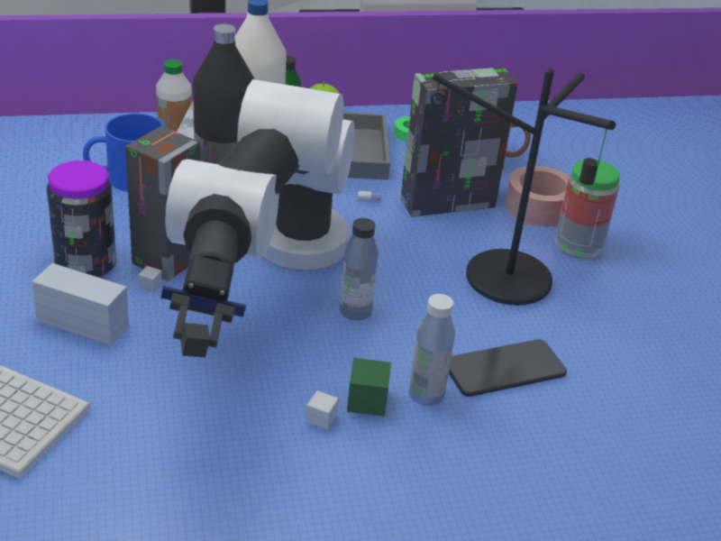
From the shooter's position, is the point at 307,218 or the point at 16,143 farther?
the point at 16,143

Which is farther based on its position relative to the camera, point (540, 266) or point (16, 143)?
point (16, 143)

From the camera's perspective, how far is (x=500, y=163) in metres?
1.709

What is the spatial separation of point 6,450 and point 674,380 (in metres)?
0.851

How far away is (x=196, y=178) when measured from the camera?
131.0 cm

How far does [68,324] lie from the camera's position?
56.11 inches

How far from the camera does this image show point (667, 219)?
5.818 ft

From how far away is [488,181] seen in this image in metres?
1.724

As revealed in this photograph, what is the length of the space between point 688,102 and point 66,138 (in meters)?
1.180

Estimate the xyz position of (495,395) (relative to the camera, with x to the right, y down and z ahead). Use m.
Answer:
(0.173, 0.161, 1.398)

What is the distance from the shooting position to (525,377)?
1419mm

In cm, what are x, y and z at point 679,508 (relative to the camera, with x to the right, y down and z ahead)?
(37.3, 27.7, 126.7)

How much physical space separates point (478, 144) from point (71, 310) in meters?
0.663

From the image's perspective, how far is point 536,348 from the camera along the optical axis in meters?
1.468

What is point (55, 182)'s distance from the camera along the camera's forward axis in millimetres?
1446

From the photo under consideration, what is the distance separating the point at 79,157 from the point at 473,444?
0.856 m

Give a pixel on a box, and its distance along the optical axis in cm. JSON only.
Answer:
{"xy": [150, 197], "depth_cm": 147.0}

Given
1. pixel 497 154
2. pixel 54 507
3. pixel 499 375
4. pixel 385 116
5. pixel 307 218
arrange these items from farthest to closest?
pixel 385 116
pixel 497 154
pixel 307 218
pixel 499 375
pixel 54 507

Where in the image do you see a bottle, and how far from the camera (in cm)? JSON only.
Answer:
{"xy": [433, 353], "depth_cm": 132.1}
